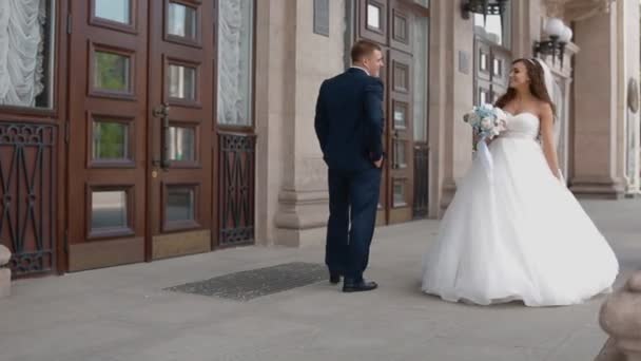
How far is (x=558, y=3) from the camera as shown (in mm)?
18312

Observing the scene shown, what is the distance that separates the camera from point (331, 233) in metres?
5.84

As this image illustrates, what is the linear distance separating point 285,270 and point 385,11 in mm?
5298

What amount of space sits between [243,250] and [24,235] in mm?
2471

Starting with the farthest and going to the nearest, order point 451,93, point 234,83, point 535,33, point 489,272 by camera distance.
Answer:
point 535,33
point 451,93
point 234,83
point 489,272

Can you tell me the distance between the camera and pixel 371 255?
7.77 meters

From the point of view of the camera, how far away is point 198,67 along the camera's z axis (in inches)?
294

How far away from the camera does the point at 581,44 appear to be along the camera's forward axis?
20.7 metres

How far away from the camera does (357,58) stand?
18.6ft

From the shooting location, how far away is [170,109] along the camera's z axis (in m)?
7.10

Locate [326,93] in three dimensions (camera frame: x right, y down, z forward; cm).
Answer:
(4, -66, 573)

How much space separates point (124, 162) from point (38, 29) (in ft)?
4.33

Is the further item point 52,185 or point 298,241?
point 298,241

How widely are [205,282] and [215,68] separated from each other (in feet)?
8.48

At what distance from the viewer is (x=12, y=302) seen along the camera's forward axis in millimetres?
5086

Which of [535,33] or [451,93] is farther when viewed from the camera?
[535,33]

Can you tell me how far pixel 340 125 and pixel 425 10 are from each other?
6990mm

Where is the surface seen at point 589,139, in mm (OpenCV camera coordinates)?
(7140, -1076, 20109)

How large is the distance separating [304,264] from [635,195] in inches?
661

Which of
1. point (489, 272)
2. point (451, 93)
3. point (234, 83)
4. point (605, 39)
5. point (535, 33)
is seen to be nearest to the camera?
point (489, 272)

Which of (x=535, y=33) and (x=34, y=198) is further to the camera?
(x=535, y=33)

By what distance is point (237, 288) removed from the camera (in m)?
5.75

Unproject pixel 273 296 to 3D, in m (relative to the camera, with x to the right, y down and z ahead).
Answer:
(-0.34, 0.84, 5.49)
